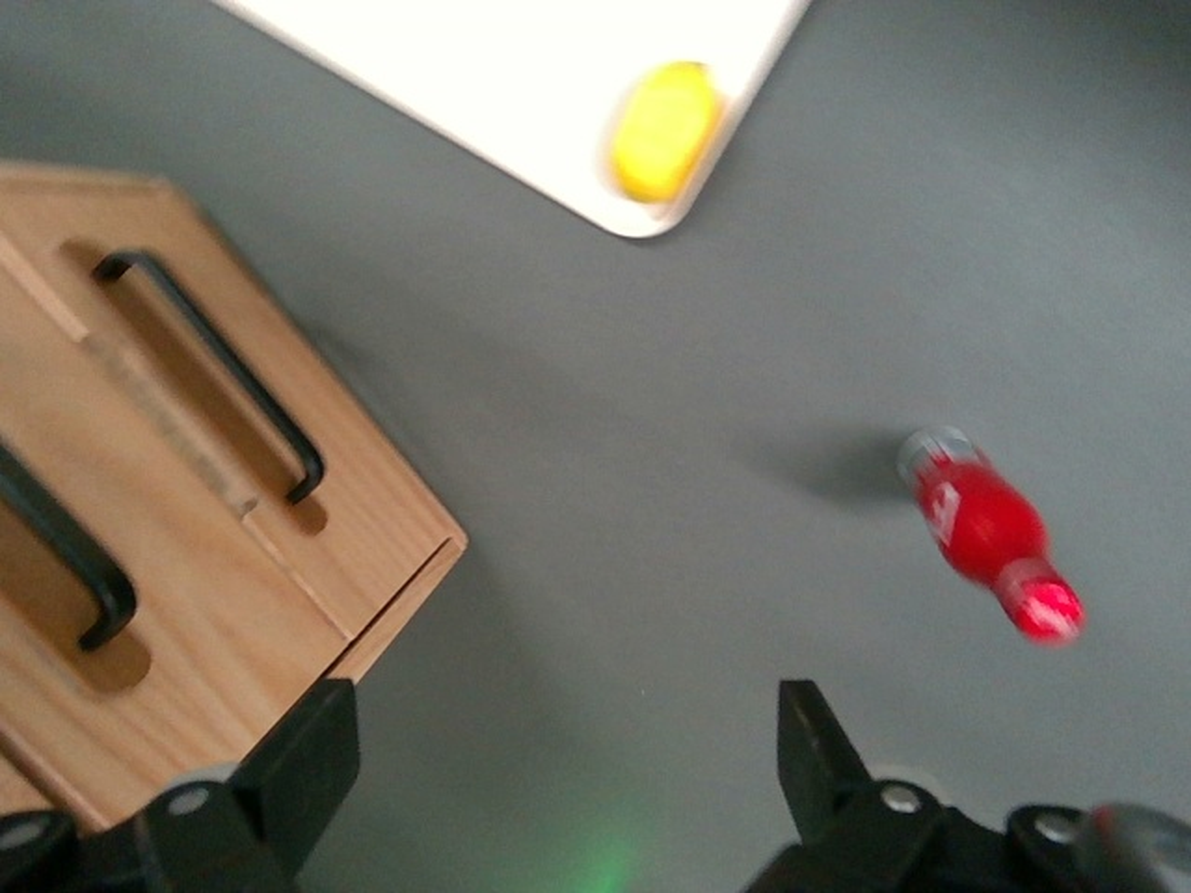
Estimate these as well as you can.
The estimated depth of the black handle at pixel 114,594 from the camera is two hundred seventy-six millimetres.
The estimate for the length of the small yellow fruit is eighty-one millimetres.
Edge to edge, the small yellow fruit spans fifty millimetres.
